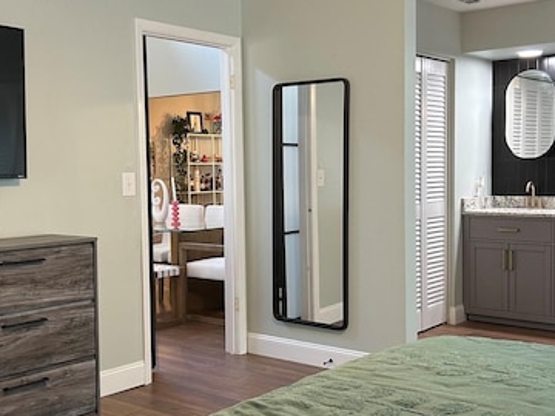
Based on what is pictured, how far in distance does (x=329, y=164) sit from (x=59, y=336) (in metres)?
1.99

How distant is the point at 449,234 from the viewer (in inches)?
225

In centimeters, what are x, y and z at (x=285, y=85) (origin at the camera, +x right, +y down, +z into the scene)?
(5, -79, 461)

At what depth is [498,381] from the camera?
77.0 inches

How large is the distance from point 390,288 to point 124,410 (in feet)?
5.42

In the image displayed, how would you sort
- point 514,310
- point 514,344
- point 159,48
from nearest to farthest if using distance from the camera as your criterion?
point 514,344 → point 514,310 → point 159,48

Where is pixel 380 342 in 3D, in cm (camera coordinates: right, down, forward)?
(61, 81, 426)

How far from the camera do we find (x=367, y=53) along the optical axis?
13.9 feet

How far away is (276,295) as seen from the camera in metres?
4.74

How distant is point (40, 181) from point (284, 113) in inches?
66.2

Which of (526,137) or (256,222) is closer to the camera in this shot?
(256,222)

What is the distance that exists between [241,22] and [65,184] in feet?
5.89

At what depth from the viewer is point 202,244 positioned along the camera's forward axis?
6089 millimetres

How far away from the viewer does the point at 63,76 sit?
3.74 m

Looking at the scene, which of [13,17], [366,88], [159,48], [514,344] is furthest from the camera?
[159,48]

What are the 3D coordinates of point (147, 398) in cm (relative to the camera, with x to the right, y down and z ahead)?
(-72, 106, 394)

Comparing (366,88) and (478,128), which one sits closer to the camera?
(366,88)

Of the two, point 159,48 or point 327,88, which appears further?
point 159,48

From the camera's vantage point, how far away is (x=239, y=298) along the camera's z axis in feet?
16.0

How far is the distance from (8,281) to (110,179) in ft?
3.52

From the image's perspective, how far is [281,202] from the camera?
468 centimetres

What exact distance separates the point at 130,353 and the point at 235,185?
1.35 metres

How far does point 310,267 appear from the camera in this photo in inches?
181
